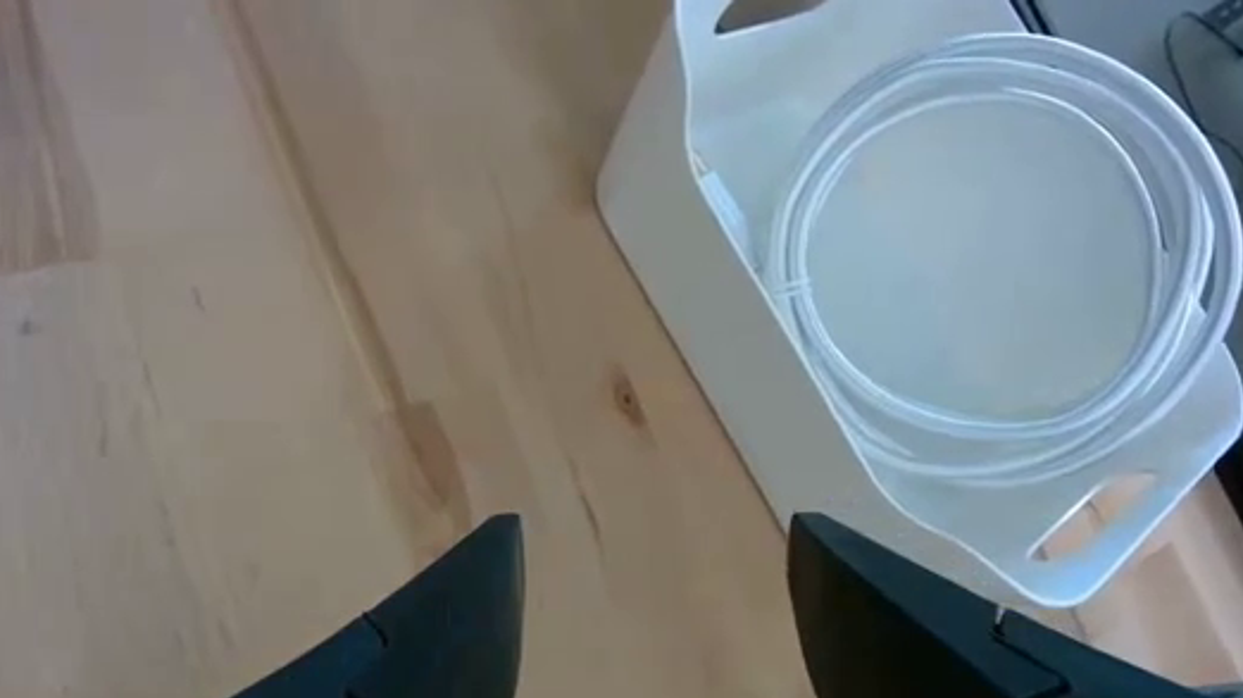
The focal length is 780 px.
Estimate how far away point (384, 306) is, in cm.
23.4
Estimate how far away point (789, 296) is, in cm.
25.6
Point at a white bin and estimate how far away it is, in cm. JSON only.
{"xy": [987, 265], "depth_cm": 29.8}
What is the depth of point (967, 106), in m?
0.252
